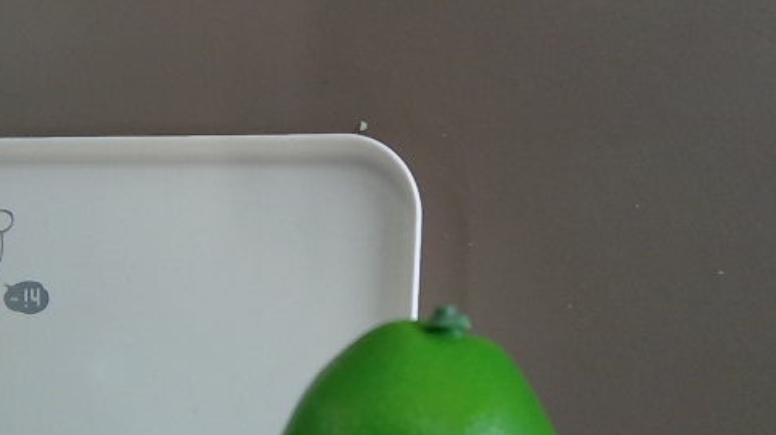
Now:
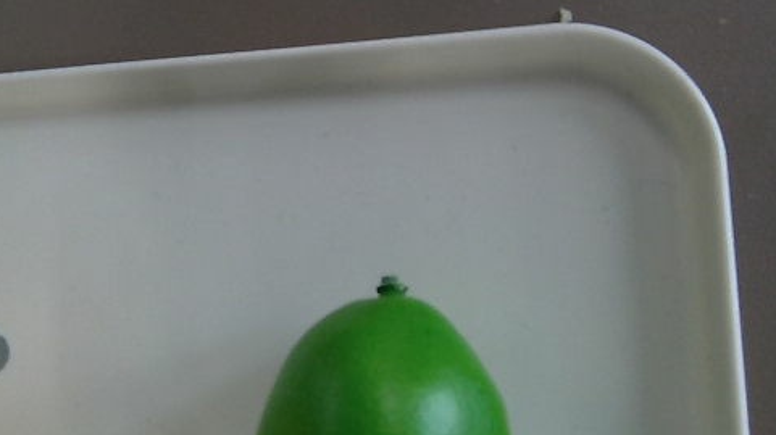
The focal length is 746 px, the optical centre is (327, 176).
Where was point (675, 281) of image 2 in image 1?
[400, 281]
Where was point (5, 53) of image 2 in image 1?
[58, 120]
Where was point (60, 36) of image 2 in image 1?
[90, 112]
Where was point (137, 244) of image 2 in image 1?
[124, 241]
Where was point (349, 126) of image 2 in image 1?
[243, 180]
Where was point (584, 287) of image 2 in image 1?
[355, 282]
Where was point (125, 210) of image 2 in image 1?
[118, 220]
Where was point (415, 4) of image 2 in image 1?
[286, 110]
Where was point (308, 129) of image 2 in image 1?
[221, 180]
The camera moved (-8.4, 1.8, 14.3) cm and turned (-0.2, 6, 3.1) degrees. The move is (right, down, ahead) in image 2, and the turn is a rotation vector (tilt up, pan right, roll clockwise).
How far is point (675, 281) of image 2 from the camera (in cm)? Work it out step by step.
In image 1: (400, 281)
Lens distortion: small
Corrected for the turn = (400, 281) rotated by (0.2, -6, -3.1) degrees = (327, 276)
Parallax in x = 327 - 675 = -348 px
Pixels from centre = 327 - 327 = 0 px
Depth = (focal length * move right - pixels from centre * move ahead) / parallax = (746 * (-8.4) - 0 * 14.3) / (-348) = (-6266.4 - 0) / (-348) = -6266.4 / (-348) = 18.0 cm
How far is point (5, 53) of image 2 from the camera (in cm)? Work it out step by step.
In image 1: (58, 120)
Lens distortion: small
Corrected for the turn = (58, 120) rotated by (0.2, -6, -3.1) degrees = (-37, 132)
Parallax in y = 132 - 53 = 79 px
Pixels from centre = 132 - 176 = -44 px
Depth = (focal length * move down - pixels from centre * move ahead) / parallax = (746 * 1.8 - (-44) * 14.3) / 79 = (1342.8 - (-629.2)) / 79 = 1972 / 79 = 25.0 cm
